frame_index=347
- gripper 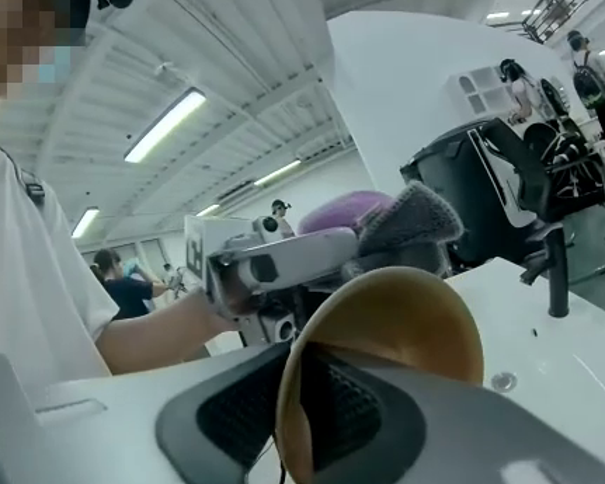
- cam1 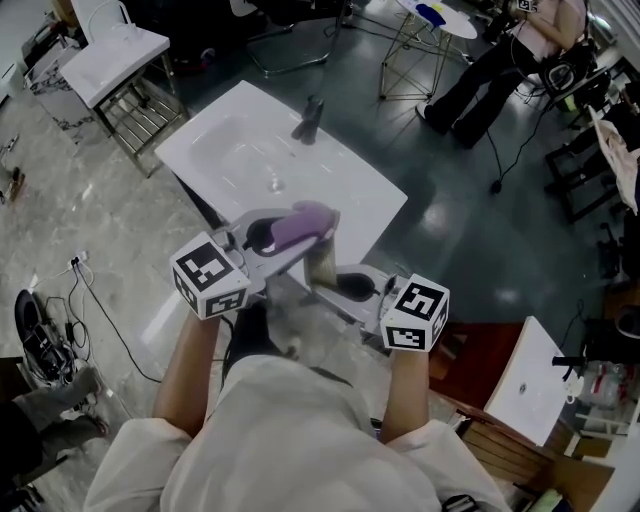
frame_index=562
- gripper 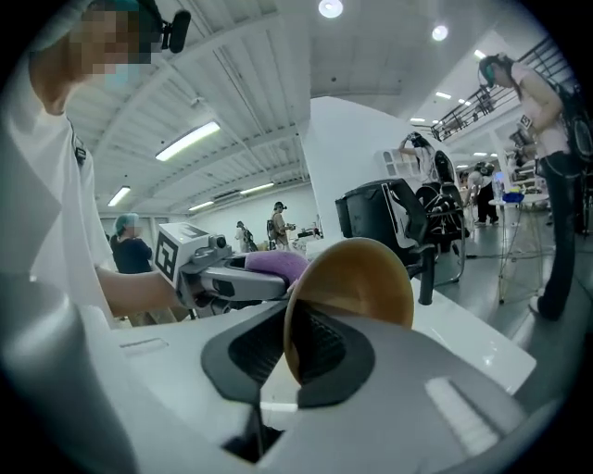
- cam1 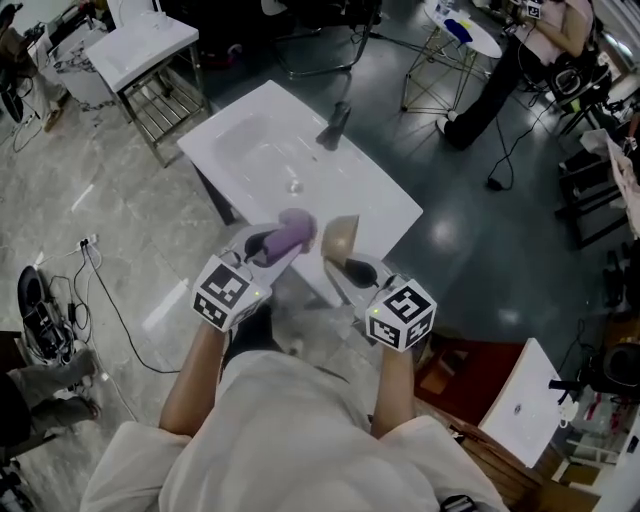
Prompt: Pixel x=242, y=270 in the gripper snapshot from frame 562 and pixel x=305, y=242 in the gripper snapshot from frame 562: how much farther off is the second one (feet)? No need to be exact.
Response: Approximately 7 ft.

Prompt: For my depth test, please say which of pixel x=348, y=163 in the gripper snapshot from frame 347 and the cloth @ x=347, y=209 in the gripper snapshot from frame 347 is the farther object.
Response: That would be pixel x=348, y=163 in the gripper snapshot from frame 347.

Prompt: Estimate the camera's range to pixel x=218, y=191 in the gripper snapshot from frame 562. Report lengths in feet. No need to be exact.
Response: It's about 14 ft away.

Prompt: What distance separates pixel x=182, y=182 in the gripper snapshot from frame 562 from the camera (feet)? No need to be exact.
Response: 10 ft or so.

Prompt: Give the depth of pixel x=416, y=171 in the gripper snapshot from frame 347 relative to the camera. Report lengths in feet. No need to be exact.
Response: Maybe 6 ft.

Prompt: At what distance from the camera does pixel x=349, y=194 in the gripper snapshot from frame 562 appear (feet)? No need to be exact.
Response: Approximately 5 ft.

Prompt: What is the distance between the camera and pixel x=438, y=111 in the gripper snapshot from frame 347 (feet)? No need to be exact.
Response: The depth is 7 ft.

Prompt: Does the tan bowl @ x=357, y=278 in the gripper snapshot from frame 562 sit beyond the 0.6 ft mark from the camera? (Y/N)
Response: N

